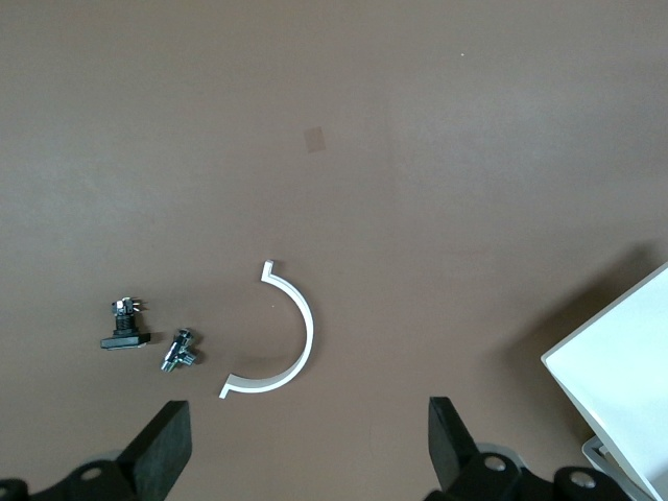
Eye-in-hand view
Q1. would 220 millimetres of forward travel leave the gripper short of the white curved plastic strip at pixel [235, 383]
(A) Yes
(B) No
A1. (A) Yes

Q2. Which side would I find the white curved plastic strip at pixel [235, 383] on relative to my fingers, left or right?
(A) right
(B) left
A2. (B) left

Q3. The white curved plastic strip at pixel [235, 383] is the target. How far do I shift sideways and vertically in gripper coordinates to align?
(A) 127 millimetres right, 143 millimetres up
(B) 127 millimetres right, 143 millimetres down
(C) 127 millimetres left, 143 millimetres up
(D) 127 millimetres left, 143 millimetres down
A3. (D) 127 millimetres left, 143 millimetres down

